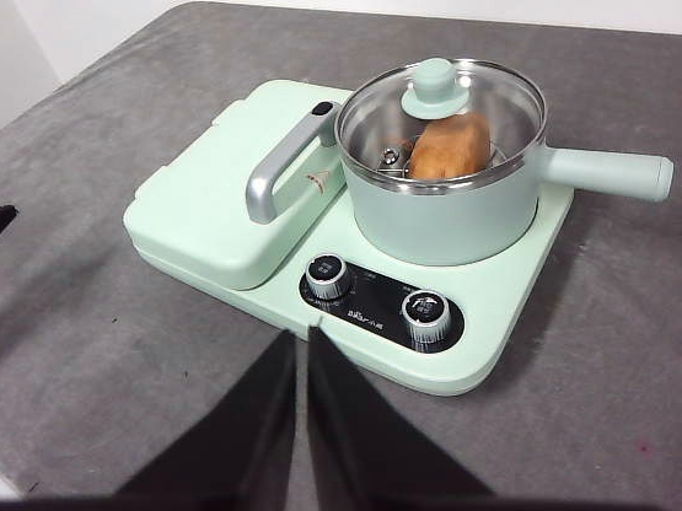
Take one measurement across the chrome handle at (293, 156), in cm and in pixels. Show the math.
Physical span: about 13.0 cm
Edges: (248, 214), (336, 103)
Span in pixels = sqrt((336 - 248)^2 + (214 - 103)^2) = 142 px
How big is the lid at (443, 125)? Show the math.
Physical span: about 15.4 cm
Edges: (336, 125), (544, 125)
Span in pixels = 544 - 336 = 208 px
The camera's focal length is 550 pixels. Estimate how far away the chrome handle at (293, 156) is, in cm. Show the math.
Depth = focal length * physical span / span in pixels = 550 * 13.0 / 142 = 50.4 cm
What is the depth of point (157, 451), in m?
0.440
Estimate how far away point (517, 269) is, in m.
0.419
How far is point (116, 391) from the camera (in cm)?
48.8
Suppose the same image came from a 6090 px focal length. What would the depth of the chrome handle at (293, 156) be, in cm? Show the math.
Depth = focal length * physical span / span in pixels = 6090 * 13.0 / 142 = 557.5 cm
